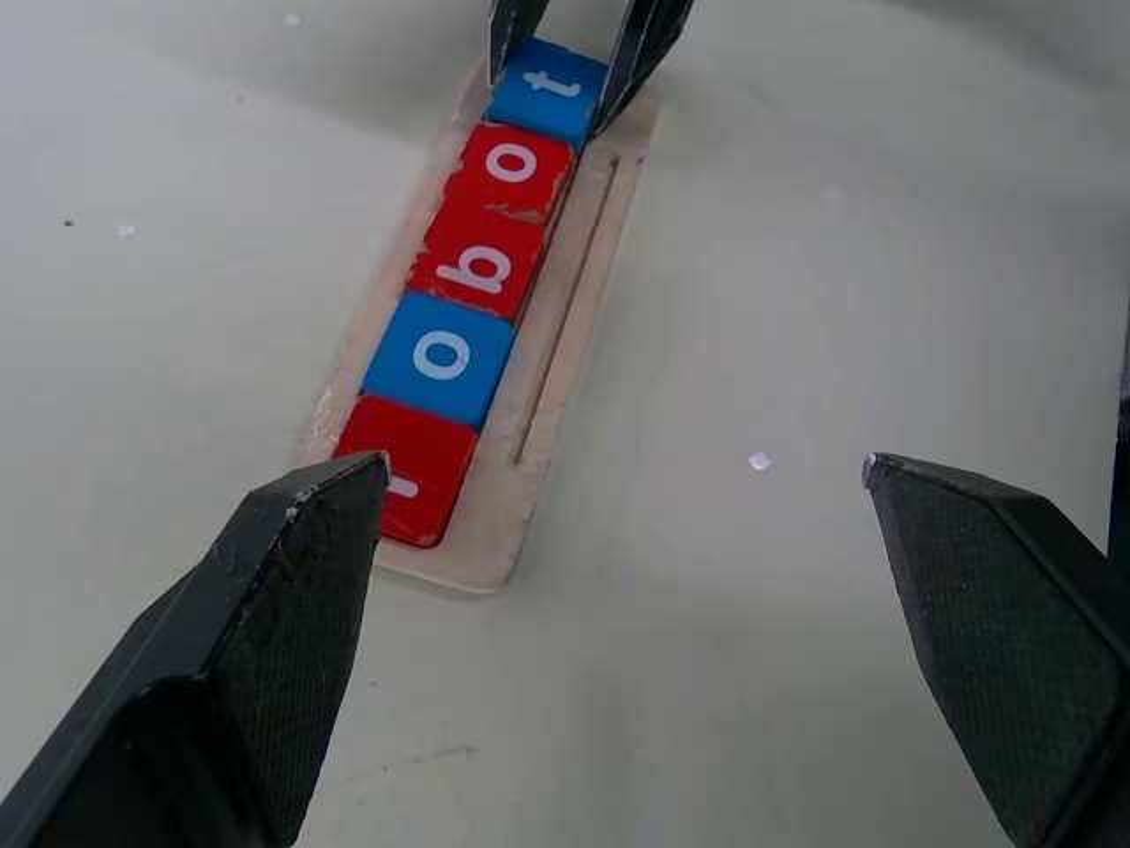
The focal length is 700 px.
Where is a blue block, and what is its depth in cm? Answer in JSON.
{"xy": [548, 92], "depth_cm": 20.7}
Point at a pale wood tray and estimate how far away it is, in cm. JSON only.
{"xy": [477, 555], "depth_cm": 16.6}
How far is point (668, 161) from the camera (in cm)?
21.9
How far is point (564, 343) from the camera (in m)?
0.19
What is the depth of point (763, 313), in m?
0.20
